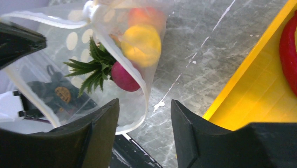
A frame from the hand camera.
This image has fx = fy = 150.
The yellow tray @ (259, 94) lies roughly 27cm from the fingertips.
The gripper's remaining advance to be level with the red chili pepper @ (289, 49) is 13cm.
The side-to-side move that centers the gripper on the red chili pepper @ (289, 49) is 24cm to the right.
